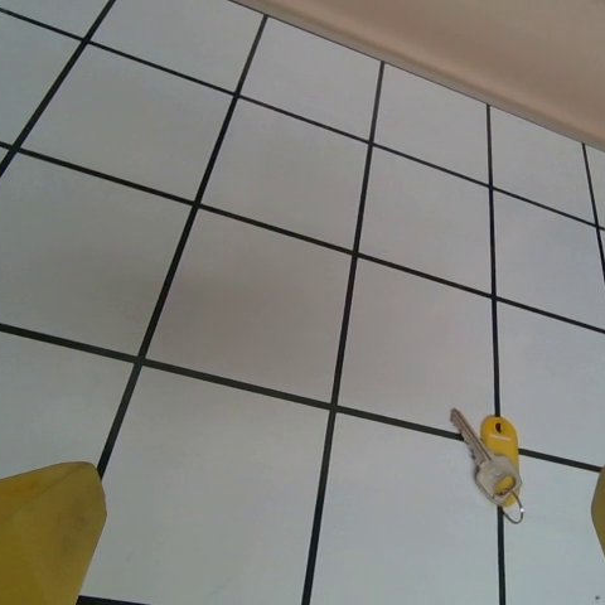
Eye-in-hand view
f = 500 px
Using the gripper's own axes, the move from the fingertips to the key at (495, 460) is 8.3 cm to the right, 12.7 cm down and 14.0 cm forward.
